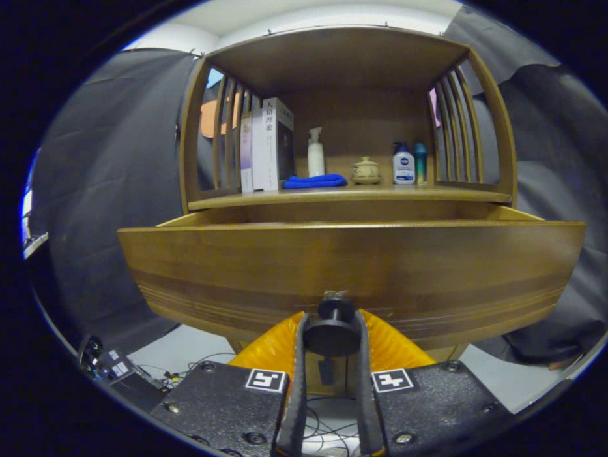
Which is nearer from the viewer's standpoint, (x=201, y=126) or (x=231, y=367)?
(x=231, y=367)

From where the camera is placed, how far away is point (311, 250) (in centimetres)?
13.6

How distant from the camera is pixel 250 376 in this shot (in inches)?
2.40

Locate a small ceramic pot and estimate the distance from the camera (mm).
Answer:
(365, 170), 502 mm

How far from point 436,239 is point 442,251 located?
1.1 cm

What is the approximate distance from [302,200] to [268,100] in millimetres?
353

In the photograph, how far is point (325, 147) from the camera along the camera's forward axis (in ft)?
1.903

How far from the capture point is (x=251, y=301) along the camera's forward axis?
0.515 feet

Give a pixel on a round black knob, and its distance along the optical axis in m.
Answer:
(332, 331), 0.105 m

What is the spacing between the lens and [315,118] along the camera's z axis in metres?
0.557

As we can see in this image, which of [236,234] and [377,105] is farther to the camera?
[377,105]

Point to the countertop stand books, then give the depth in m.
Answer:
[268, 145], 0.449 m

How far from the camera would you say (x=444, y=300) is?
0.411 ft

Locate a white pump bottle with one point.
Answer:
(316, 151)

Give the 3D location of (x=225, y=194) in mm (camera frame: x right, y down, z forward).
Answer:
(-176, -87, 440)

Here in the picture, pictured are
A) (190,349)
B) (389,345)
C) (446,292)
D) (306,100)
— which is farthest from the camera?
(190,349)

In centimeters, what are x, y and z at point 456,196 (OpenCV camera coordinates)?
(20.7, -5.3, 23.0)

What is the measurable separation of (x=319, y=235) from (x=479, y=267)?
0.126 metres

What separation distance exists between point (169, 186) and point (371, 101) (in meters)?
1.043

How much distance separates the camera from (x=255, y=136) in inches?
17.71

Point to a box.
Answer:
(115,370)

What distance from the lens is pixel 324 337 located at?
0.347 feet

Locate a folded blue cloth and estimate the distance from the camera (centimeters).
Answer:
[315,181], 46.7 centimeters
